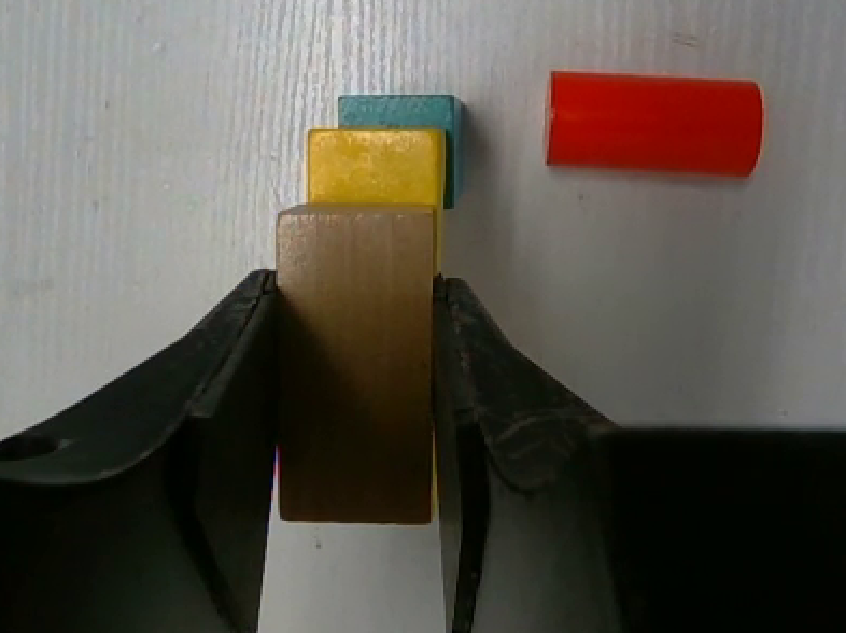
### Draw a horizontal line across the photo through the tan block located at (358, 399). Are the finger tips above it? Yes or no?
Yes

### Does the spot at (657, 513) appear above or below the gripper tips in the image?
Below

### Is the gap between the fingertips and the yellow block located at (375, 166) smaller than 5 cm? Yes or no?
Yes

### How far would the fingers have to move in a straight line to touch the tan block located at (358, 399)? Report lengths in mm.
20 mm

